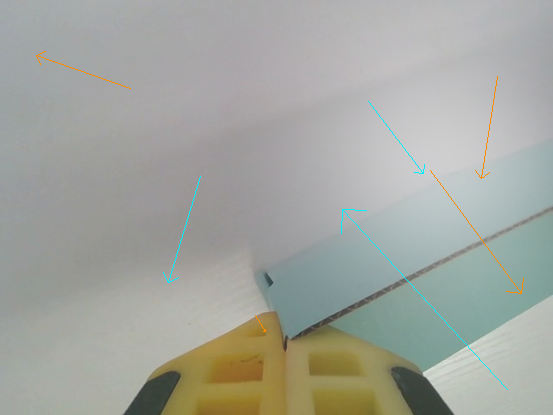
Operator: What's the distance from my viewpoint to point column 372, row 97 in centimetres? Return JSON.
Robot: {"answer_cm": 23.0}
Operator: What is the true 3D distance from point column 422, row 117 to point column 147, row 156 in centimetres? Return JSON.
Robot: {"answer_cm": 18.5}
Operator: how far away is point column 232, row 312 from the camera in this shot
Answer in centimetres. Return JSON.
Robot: {"answer_cm": 20.5}
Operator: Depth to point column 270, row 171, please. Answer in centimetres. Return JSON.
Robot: {"answer_cm": 21.6}
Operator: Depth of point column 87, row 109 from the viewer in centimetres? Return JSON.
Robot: {"answer_cm": 20.6}
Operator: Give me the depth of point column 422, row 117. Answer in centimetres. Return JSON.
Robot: {"answer_cm": 23.3}
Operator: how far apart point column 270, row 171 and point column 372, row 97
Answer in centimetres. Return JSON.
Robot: {"answer_cm": 8.8}
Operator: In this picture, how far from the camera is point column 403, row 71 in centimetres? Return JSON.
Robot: {"answer_cm": 23.4}
